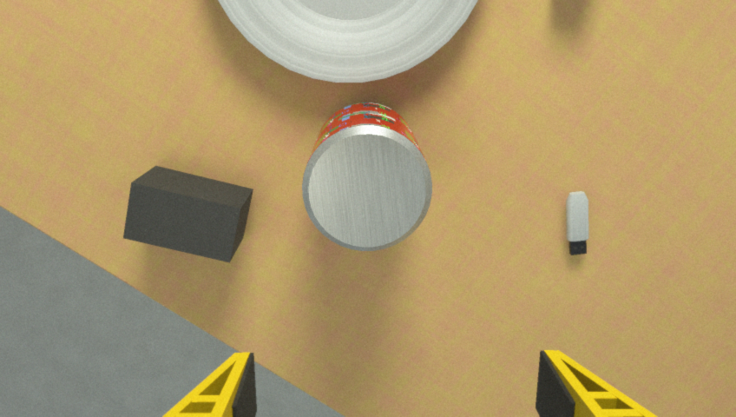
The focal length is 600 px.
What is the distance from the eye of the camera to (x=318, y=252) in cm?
46.6

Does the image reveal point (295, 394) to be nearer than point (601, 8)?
No

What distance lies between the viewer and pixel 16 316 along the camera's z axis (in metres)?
1.308

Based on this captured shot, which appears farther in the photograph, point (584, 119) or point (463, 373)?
point (463, 373)

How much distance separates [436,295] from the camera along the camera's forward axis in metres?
0.478

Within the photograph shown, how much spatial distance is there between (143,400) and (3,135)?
3.556 feet

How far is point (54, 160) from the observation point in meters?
0.443

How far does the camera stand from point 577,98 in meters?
0.434

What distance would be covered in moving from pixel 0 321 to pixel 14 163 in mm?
1059

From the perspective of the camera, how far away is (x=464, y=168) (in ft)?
1.469

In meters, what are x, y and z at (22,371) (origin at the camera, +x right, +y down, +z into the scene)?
(-0.774, 0.364, 1.347)

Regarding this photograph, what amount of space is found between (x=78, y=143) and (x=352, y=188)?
230 millimetres

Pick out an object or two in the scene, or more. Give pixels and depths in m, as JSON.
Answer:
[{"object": "block", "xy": [187, 213], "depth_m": 0.403}, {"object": "plug", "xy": [577, 222], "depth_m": 0.451}, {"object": "can", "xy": [366, 179], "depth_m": 0.336}]

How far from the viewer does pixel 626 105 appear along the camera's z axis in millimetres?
435

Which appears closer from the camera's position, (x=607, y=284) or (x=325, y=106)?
(x=325, y=106)

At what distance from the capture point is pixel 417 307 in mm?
480

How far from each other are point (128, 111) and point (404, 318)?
26.1cm

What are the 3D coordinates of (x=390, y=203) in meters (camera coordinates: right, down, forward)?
(0.013, -0.003, 0.340)
